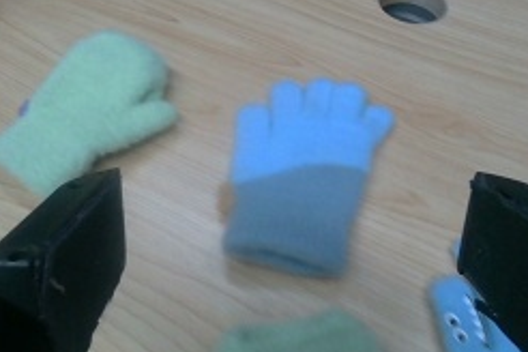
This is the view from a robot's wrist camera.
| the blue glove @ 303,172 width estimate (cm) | 7.3 |
